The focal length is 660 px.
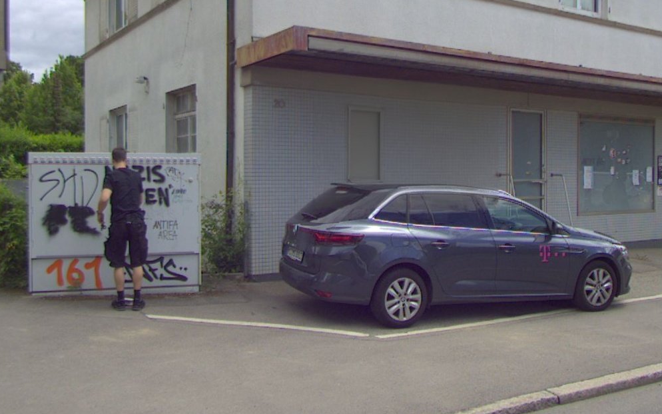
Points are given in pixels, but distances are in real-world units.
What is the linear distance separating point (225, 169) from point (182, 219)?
1.45 m

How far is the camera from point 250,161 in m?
8.94

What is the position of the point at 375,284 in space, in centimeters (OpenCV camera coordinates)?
(46, 77, 689)

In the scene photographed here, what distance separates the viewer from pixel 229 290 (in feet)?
28.3

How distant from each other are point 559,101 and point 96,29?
1055 centimetres

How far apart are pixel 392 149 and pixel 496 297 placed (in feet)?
11.4

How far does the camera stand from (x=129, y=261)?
7222 mm

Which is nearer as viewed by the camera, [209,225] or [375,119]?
[209,225]

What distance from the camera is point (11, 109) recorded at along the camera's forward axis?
65.5m

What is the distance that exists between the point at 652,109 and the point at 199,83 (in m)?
9.73

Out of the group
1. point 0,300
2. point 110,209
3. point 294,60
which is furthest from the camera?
point 294,60

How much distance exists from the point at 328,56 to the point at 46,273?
4.25m

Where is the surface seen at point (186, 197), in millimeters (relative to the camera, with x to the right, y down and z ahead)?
(-1789, -121, 8085)

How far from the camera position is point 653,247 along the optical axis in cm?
1377

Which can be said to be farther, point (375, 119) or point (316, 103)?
point (375, 119)

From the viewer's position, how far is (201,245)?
9.17 meters

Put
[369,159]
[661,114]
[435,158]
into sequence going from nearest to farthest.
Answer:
1. [369,159]
2. [435,158]
3. [661,114]

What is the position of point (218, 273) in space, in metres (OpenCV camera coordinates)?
(-1.56, 0.87, 9.04)

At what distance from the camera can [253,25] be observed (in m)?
8.90

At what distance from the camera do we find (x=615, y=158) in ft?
44.5

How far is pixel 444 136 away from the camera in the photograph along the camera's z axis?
11004mm

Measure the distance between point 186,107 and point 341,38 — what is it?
4165 millimetres

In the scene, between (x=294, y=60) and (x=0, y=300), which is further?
(x=294, y=60)
